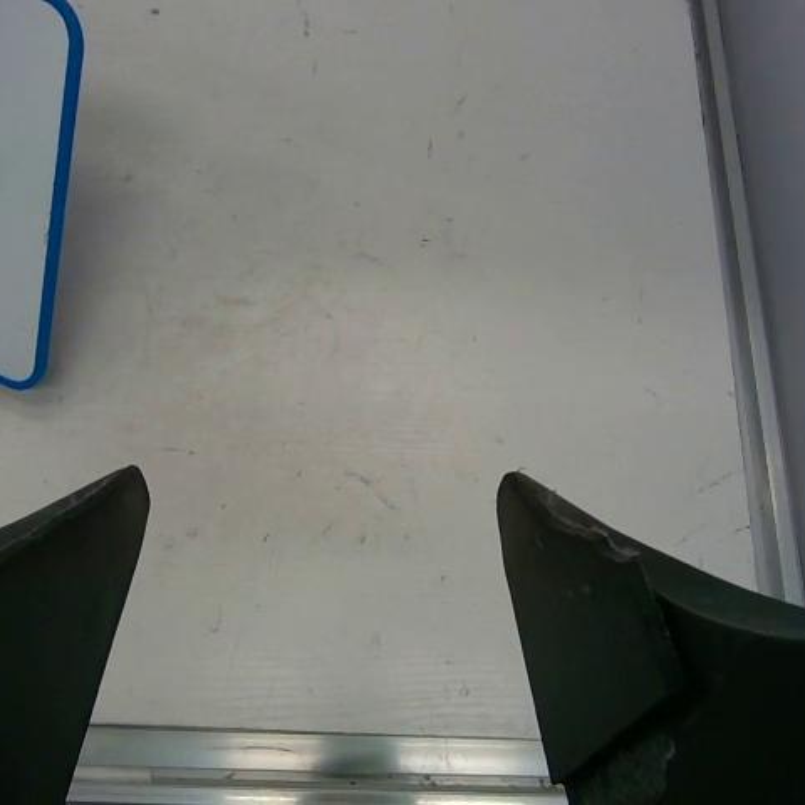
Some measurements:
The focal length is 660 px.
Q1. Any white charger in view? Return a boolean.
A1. false

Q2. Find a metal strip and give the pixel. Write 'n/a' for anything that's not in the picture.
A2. (743,336)

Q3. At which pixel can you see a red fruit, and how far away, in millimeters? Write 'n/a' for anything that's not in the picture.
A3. n/a

